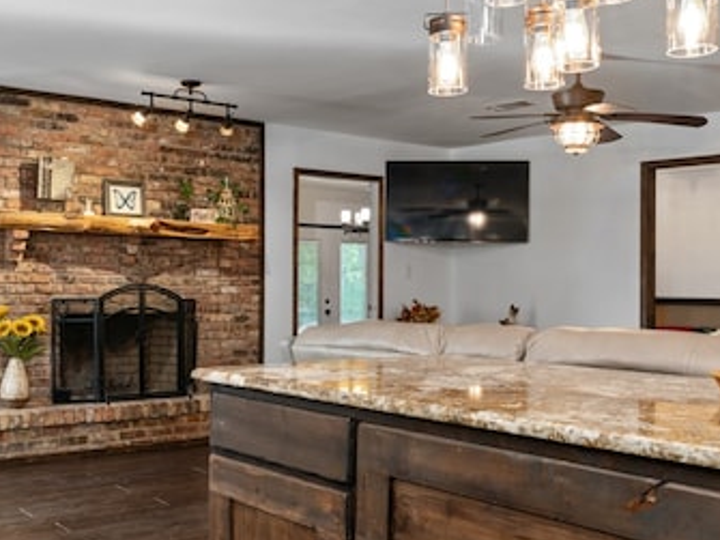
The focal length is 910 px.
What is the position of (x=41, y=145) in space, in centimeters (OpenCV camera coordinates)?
(-210, -83, 586)

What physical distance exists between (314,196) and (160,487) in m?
3.95

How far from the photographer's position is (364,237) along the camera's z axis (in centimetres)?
841

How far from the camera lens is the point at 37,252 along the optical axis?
581 centimetres

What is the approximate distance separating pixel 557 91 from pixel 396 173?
3.56 meters

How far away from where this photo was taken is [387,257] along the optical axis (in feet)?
27.2

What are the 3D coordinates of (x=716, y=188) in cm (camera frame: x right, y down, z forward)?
(352, -80, 944)

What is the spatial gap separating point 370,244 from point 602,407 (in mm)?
6528

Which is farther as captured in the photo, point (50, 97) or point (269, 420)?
point (50, 97)

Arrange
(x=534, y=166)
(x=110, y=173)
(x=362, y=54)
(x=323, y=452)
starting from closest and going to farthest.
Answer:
(x=323, y=452), (x=362, y=54), (x=110, y=173), (x=534, y=166)

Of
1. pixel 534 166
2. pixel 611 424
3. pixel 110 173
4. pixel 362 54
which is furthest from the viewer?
pixel 534 166

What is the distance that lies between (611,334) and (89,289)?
3.61m

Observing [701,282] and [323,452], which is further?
[701,282]

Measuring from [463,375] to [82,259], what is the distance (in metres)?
4.28

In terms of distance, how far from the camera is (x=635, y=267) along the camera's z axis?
299 inches

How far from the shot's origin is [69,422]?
5543mm

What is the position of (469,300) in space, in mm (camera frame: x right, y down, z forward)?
(1017, 287, 8697)

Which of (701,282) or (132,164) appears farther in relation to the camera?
(701,282)

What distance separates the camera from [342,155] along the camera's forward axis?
7.82 metres

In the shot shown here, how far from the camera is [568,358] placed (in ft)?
12.8

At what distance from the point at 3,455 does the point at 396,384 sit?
13.0ft

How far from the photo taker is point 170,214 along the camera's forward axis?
647cm

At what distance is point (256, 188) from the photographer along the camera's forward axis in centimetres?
711
